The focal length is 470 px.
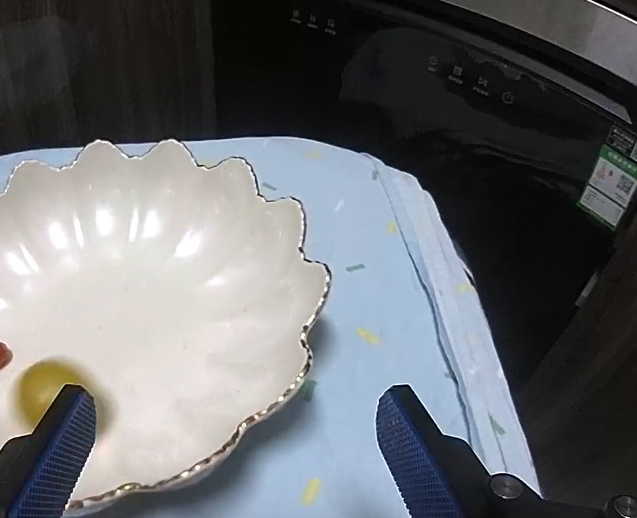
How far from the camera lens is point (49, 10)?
46.4 cm

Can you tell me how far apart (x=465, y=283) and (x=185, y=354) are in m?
0.211

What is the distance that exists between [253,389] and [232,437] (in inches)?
2.36

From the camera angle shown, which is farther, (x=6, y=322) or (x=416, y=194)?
(x=416, y=194)

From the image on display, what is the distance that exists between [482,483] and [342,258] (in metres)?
0.286

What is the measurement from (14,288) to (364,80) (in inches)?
16.11

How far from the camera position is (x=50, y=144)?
57.7 centimetres

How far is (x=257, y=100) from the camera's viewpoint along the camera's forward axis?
0.644 meters

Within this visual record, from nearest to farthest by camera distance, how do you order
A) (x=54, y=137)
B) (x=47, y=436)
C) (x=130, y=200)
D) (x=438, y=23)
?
(x=47, y=436), (x=130, y=200), (x=438, y=23), (x=54, y=137)

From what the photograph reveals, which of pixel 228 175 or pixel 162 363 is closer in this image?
pixel 162 363

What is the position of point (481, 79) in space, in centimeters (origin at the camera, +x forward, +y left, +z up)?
(39.5, -15.7, 16.4)

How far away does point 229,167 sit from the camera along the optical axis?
0.329m

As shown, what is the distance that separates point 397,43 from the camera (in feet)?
1.442

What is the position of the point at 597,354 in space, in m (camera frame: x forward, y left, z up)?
(0.420, -0.297, -0.095)

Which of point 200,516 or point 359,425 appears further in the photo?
point 359,425

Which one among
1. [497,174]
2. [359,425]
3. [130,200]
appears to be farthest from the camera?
[497,174]

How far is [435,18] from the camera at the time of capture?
0.395 meters

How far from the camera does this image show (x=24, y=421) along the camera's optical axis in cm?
22.5

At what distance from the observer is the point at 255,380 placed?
0.255m

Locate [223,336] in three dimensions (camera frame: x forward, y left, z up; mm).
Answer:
(294, 60, -50)

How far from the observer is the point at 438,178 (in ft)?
1.620

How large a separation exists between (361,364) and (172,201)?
0.603ft

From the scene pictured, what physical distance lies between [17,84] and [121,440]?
0.507 metres
